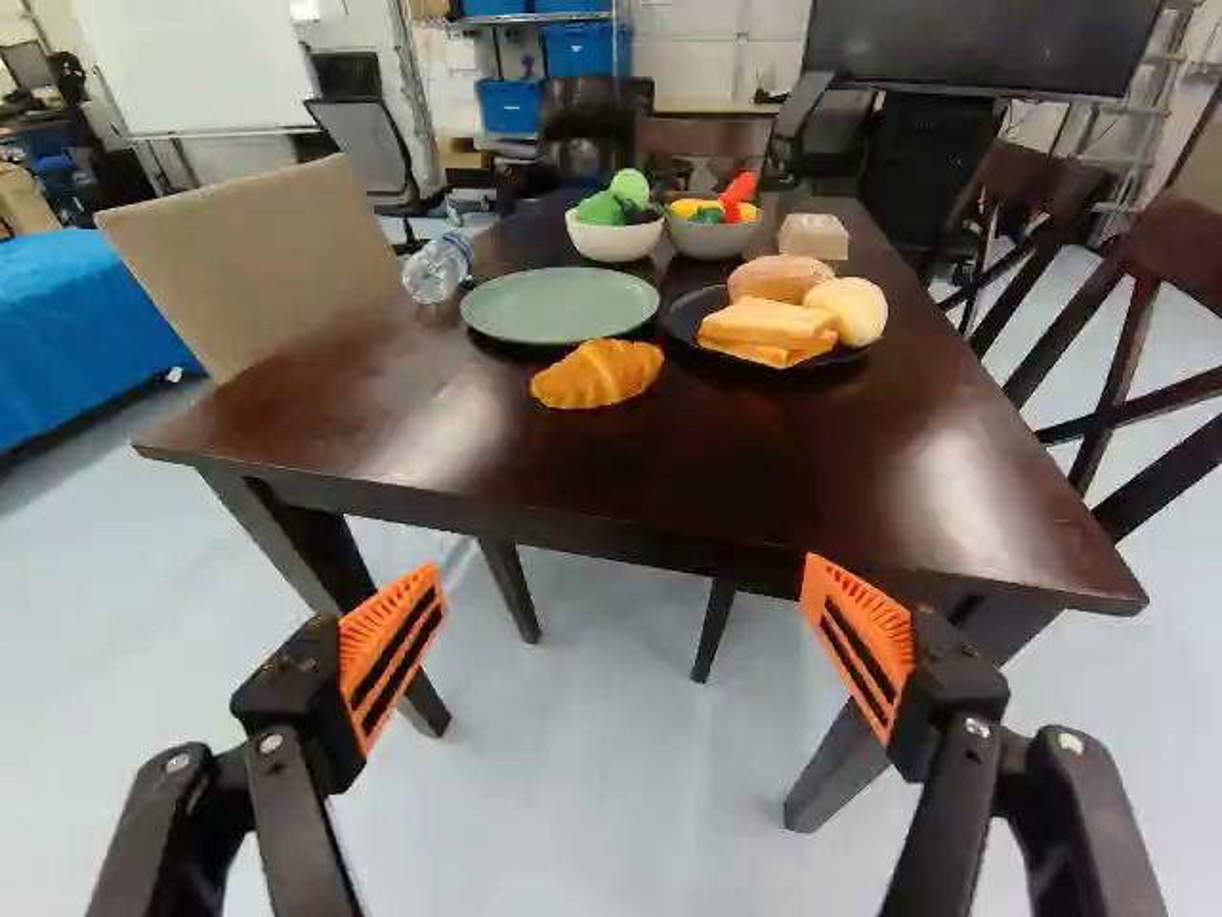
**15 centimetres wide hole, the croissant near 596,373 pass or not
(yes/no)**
Yes.

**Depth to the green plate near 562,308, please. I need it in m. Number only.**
0.605

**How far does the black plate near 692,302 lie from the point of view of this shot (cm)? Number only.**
60.6

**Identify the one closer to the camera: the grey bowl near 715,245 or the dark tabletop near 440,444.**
dark tabletop

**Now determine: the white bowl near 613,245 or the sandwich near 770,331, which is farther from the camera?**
white bowl

